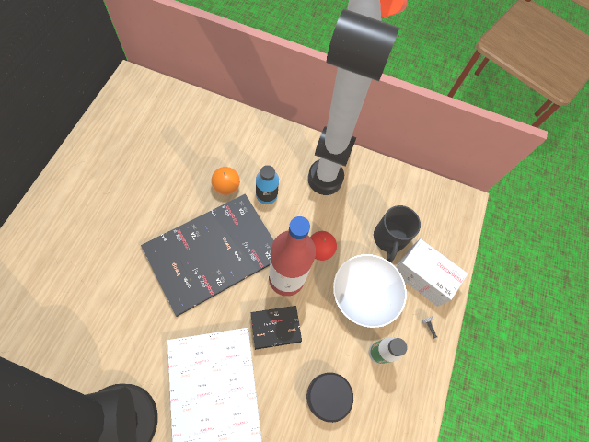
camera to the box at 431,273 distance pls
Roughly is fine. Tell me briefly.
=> The camera is 33 inches from the box at 431,273.
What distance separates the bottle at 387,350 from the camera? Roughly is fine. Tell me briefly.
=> I'd estimate 29 inches.
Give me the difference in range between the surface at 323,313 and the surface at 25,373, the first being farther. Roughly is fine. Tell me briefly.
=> The gap is 18 inches.
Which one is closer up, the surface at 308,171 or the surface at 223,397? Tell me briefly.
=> The surface at 223,397, I think.
